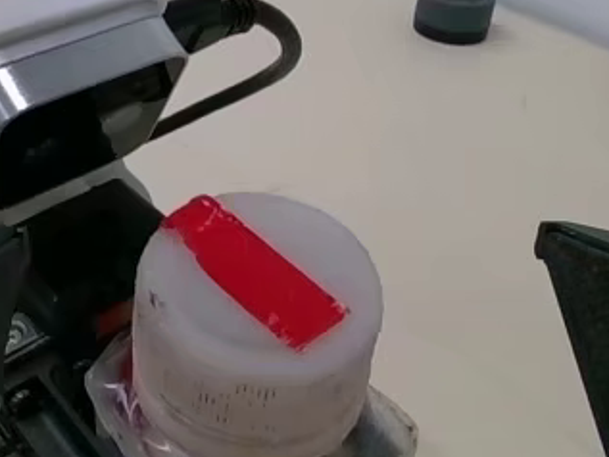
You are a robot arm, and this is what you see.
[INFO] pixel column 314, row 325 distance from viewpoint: 0.13 m
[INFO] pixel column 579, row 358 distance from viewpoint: 0.10 m
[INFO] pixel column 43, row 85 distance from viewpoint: 0.14 m
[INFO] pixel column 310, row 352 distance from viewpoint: 0.13 m
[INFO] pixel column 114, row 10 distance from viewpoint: 0.15 m
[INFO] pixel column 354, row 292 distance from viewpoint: 0.14 m
